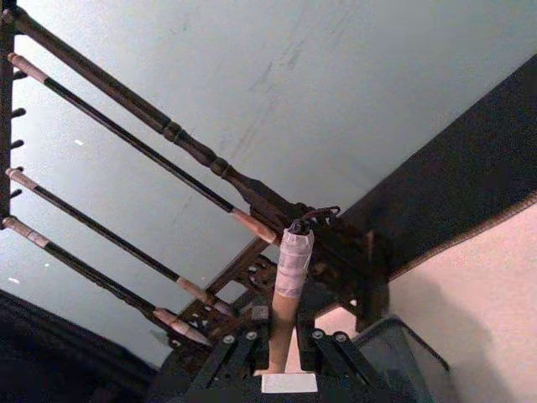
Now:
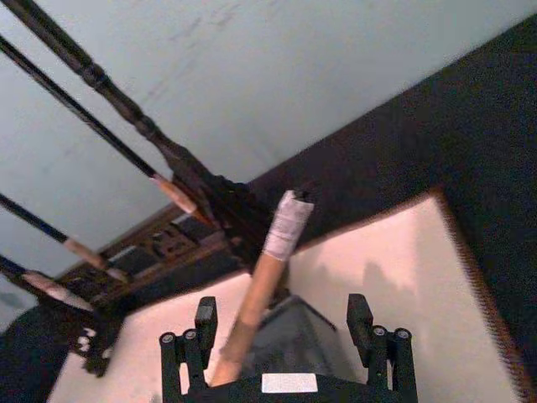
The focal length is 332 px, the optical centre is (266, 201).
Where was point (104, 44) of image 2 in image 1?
[199, 107]
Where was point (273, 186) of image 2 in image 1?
[370, 209]
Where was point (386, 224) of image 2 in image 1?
[498, 232]
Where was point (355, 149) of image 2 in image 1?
[455, 152]
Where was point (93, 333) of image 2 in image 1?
hidden
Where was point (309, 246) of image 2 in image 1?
[409, 268]
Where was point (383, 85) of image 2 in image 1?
[480, 74]
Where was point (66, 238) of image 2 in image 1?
[178, 276]
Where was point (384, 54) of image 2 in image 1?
[473, 40]
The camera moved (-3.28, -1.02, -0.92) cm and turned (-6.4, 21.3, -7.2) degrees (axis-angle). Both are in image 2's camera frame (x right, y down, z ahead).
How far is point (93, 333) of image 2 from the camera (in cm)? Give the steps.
Same point in image 1: hidden, so can't triangulate
Depth by eye ≈ 38.6 cm
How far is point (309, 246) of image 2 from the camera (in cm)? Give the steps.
Same point in image 1: (409, 268)
Lens distortion: small
Without the rotation = (409, 268) rotated by (6.4, -21.3, 7.2) degrees = (270, 234)
Shift in x = 270 - 309 = -39 px
Pixels from centre = 270 - 266 = 4 px
Depth = (focal length * move right - pixels from centre * move ahead) / shift = (332 * (-3.28) - 4 * (-0.92)) / (-39) = (-1088.96 - (-3.68)) / (-39) = -1085.28 / (-39) = 27.8 cm
